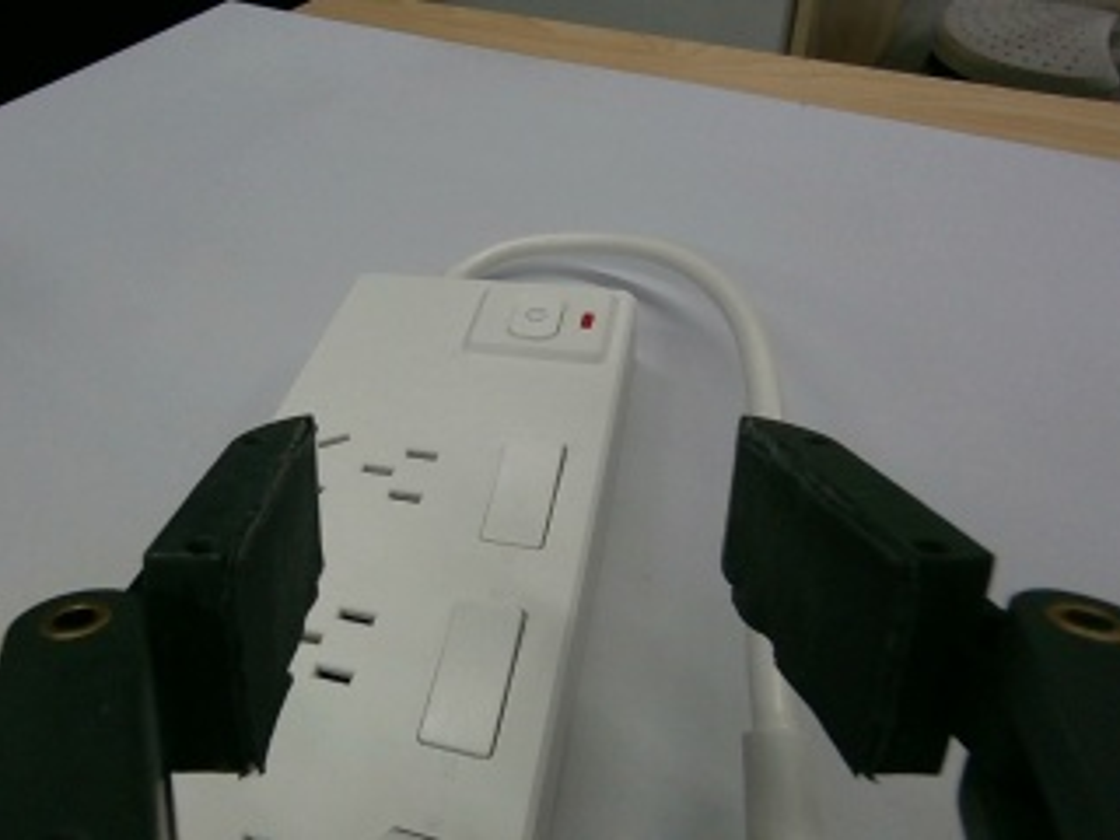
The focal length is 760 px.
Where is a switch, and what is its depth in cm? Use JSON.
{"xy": [477, 663], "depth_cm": 14.2}
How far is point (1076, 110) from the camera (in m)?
0.334
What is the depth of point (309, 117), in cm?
38.4
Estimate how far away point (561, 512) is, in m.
0.164
